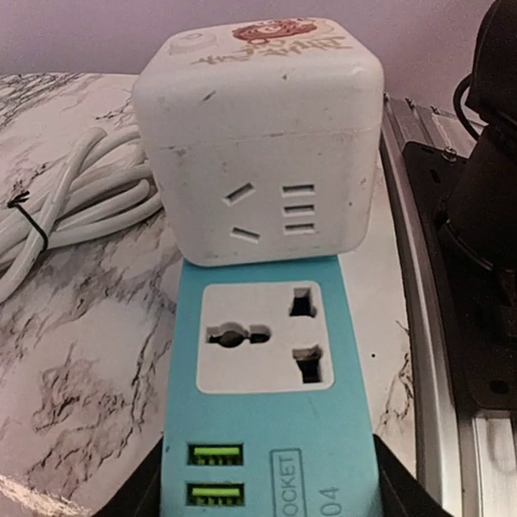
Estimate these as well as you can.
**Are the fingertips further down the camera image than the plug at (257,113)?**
yes

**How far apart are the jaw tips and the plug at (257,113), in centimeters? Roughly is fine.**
approximately 9 centimeters

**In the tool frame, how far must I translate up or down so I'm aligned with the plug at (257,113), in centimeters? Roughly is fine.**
9 centimeters up

